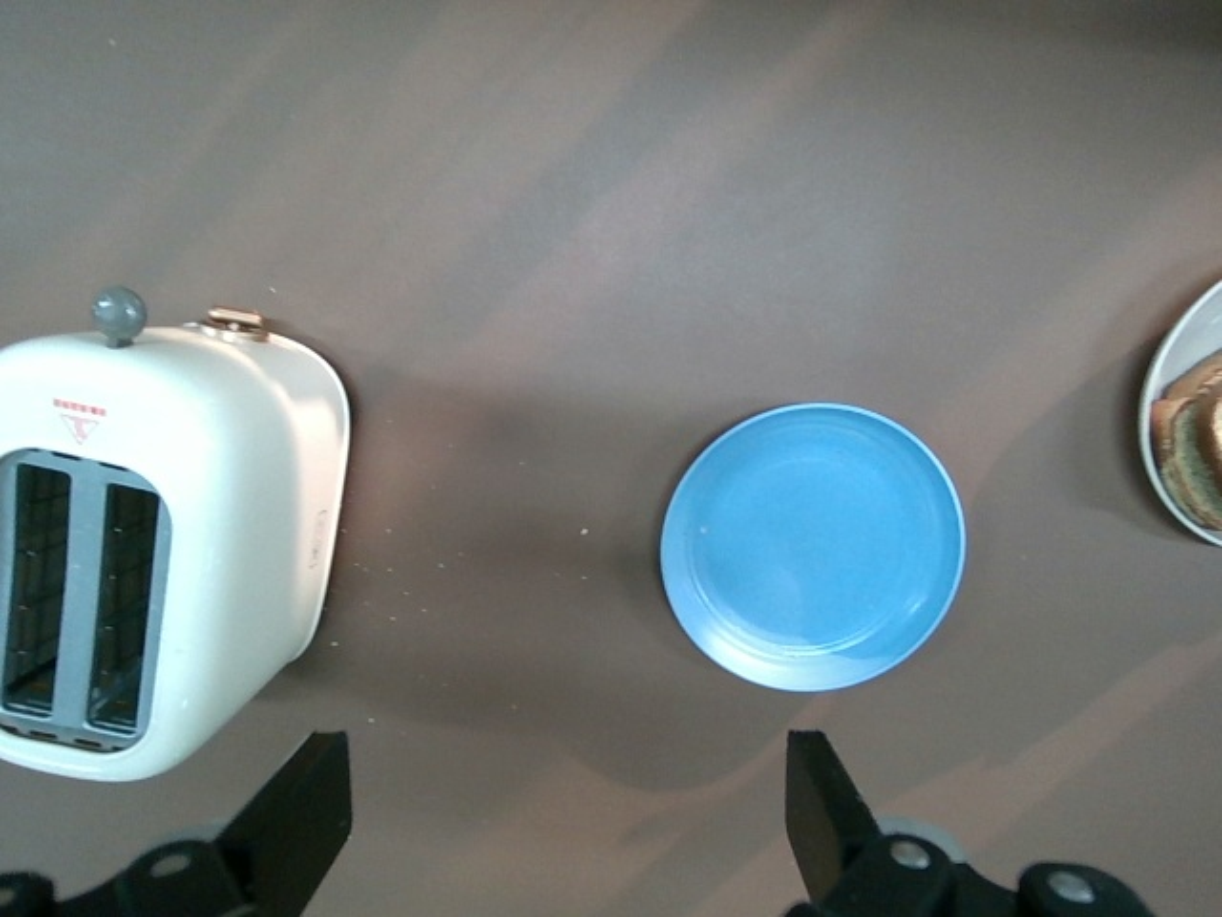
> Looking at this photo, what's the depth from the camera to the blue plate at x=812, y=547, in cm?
About 50.9 centimeters.
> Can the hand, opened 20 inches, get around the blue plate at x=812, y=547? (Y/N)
Y.
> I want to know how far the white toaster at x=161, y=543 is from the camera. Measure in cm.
About 34.5 centimeters.
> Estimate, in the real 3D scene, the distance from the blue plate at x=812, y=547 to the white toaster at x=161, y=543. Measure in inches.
About 15.2 inches.
